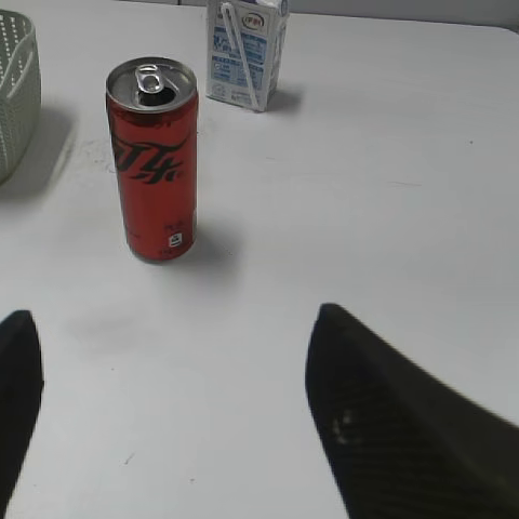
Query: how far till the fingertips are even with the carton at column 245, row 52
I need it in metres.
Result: 0.426
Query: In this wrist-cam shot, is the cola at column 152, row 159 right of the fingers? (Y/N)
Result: N
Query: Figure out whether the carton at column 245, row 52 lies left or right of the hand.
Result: right
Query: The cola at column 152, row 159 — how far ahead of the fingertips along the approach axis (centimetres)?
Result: 23.4
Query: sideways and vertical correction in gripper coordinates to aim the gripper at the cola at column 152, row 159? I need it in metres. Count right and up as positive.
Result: [-0.011, -0.021]
